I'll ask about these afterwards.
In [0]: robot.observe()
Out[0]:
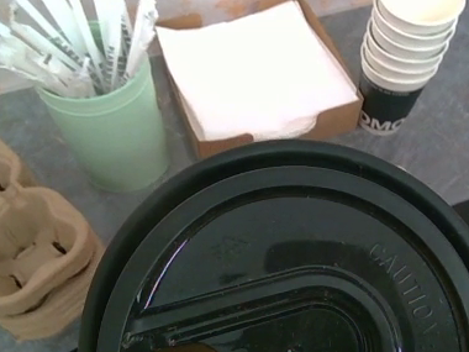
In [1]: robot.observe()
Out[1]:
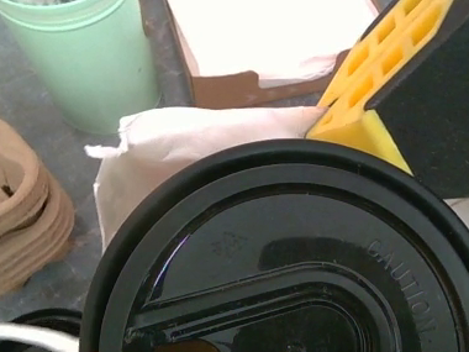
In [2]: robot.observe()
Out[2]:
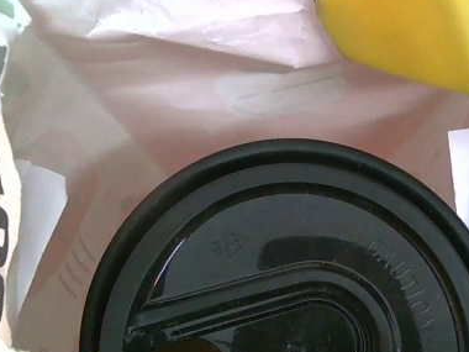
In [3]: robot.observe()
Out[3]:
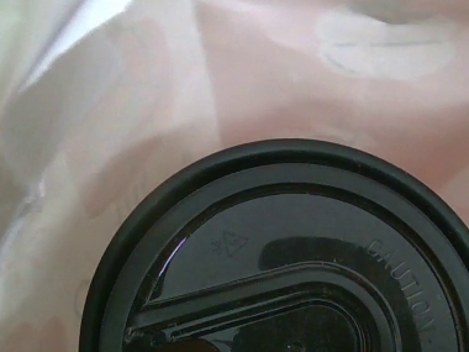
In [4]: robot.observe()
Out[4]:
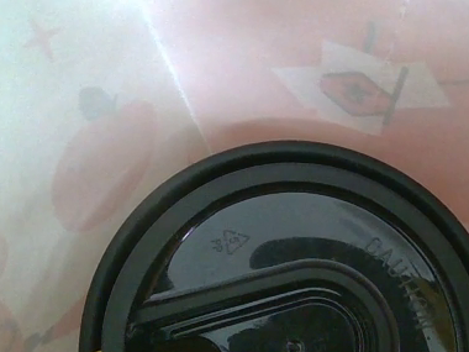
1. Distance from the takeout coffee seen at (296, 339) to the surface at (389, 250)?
0.9 in.
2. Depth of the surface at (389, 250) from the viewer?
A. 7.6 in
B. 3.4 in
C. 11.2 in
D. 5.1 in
B
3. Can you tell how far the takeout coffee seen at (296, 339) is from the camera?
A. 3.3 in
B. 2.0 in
A
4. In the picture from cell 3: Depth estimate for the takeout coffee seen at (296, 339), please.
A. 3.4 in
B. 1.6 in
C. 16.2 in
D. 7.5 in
A
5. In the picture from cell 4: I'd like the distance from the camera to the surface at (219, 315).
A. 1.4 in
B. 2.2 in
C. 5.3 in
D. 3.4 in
D
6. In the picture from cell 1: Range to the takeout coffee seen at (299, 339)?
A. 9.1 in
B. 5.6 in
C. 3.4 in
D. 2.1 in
C
